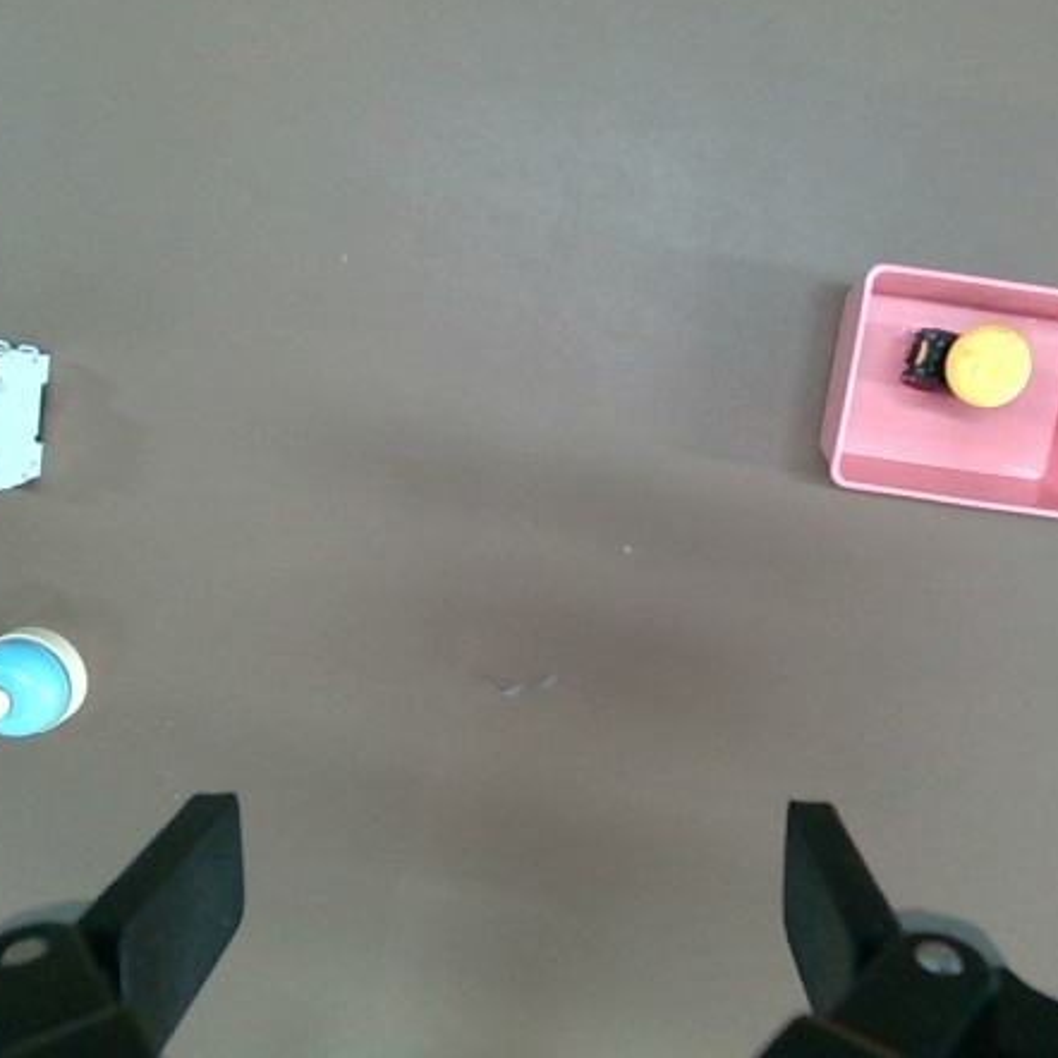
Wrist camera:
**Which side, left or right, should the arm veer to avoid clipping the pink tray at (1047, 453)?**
left

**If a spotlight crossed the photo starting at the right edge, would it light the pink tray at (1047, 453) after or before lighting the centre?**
before

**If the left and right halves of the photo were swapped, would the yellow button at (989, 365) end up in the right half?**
no

